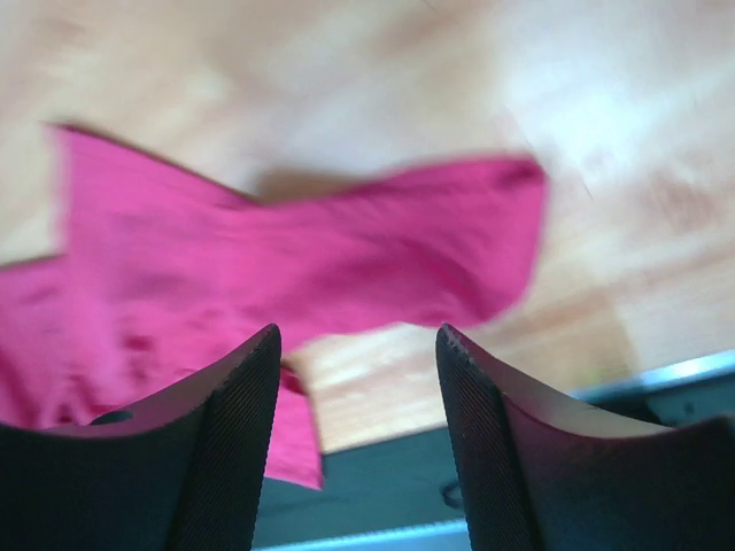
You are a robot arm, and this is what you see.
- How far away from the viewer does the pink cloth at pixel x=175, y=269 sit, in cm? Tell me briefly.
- It's about 32.1 centimeters away.
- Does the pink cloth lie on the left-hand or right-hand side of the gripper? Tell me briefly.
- Easy: left.
